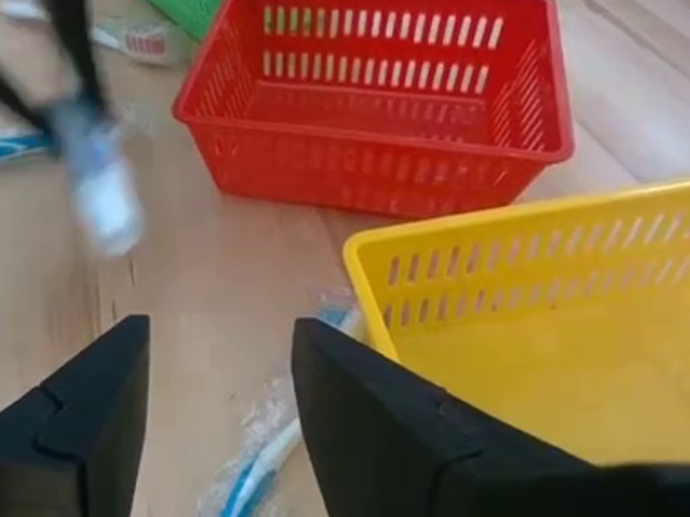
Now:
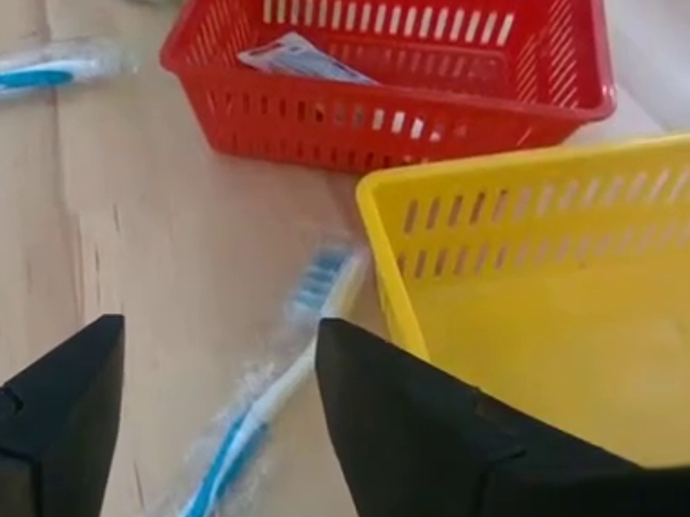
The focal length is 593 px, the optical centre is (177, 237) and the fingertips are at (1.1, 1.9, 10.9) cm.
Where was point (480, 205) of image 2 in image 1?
[455, 258]
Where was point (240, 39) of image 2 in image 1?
[243, 91]
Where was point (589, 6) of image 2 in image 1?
[550, 59]
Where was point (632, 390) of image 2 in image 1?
[607, 425]
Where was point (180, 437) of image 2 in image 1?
[192, 485]
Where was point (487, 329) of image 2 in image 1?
[467, 373]
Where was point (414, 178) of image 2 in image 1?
[395, 237]
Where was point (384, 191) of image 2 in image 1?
[367, 250]
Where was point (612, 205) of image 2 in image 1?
[582, 252]
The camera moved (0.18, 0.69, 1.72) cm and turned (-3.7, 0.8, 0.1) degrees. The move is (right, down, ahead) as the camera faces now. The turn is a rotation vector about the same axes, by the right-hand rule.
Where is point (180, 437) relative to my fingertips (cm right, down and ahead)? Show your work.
Same point in image 1: (192, 485)
Lens distortion: small
Corrected for the turn = (192, 485) rotated by (3.7, -0.8, -0.1) degrees = (184, 441)
Parallax in x = 184 - 180 = 4 px, too small to triangulate
Depth ≈ 19.6 cm
Right of the camera = (x - centre x) * depth / focal length = (180 - 177) * 19.6 / 593 = 0.1 cm
Down from the camera = (y - centre y) * depth / focal length = (437 - 237) * 19.6 / 593 = 6.6 cm
From the fingertips = (right, down, depth) - fingertips = (0.1, 6.6, 19.6) - (1.1, 1.9, 10.9) = (-1.0, 4.7, 8.7) cm
Is that point where the fingertips would close? no
